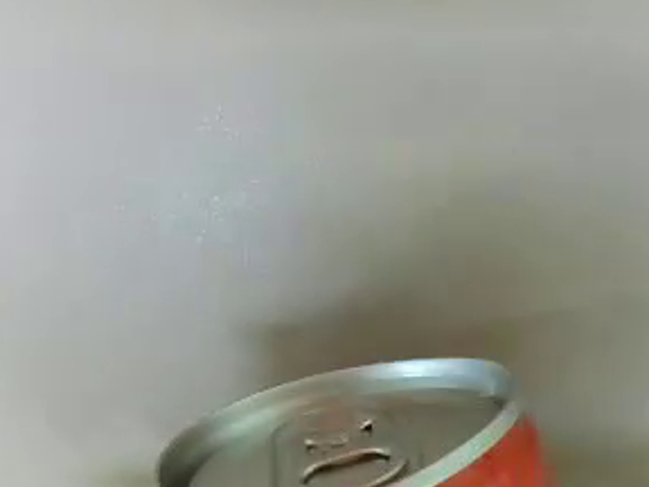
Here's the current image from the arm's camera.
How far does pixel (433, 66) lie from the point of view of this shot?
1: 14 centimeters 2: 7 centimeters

1: 14 centimeters

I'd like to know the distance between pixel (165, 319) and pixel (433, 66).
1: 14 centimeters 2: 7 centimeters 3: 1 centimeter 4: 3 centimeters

2: 7 centimeters

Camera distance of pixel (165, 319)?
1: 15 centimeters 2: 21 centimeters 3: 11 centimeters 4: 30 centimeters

1: 15 centimeters

